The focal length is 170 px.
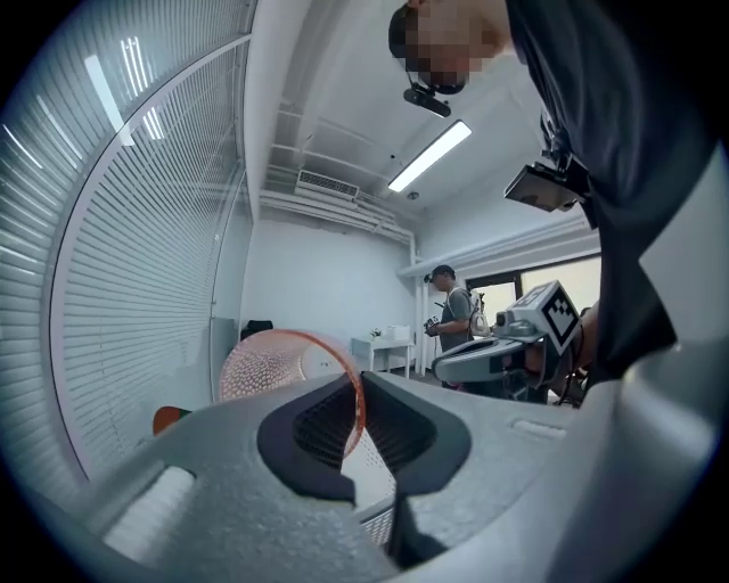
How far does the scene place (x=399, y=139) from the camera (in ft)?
6.146

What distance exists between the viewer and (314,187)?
7.212 ft

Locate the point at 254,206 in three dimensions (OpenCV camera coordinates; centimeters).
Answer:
(-138.1, -108.8, 195.2)

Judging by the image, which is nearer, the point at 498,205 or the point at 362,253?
the point at 498,205

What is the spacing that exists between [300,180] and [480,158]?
8.571 ft

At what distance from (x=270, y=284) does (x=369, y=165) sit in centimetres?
239.1

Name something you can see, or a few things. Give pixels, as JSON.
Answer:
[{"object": "translucent pink cup", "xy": [285, 363]}]

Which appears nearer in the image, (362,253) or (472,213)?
(472,213)

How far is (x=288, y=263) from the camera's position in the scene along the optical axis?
8.472 ft

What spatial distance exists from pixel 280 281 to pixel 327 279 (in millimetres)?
756

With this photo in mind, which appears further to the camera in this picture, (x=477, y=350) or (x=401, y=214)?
(x=401, y=214)

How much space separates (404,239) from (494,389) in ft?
11.516

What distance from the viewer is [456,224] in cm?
272.1

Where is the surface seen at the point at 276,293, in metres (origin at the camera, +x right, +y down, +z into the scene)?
(-1.237, 0.068, 2.431)

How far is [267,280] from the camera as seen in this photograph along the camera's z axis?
7.829 feet

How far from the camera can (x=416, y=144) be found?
1900 millimetres

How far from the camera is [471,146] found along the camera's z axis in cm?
170.5

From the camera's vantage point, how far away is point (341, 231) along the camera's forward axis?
3112 mm
